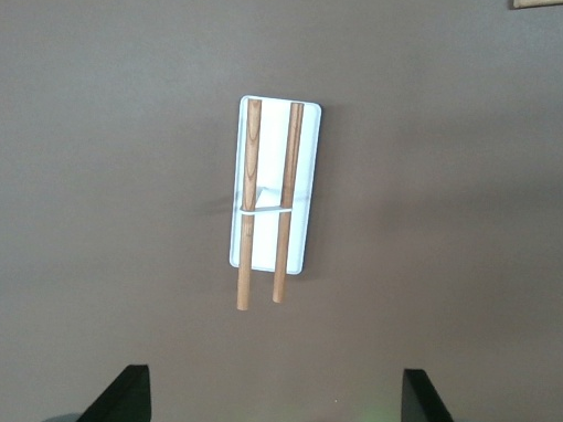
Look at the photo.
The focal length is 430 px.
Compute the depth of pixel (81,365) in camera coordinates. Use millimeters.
The camera sees pixel (81,365) at a depth of 700 mm.
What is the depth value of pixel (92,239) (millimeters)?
The camera is separated from pixel (92,239) by 641 mm.
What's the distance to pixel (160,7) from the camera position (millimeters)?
Relative to the camera, pixel (160,7) sits at a depth of 553 mm.
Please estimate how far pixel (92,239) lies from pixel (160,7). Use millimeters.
The direct distance between pixel (92,239) and pixel (160,7) works out to 335 mm.
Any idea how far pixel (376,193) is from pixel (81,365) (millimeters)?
In the real scene, pixel (376,193) and pixel (81,365) are separated by 547 mm, point to point.
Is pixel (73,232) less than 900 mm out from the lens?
Yes
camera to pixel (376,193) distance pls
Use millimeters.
Pixel (376,193) appears at a camera distance of 586 mm.
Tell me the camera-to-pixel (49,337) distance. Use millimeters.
The z-distance from the camera to pixel (49,337) is 691 mm.
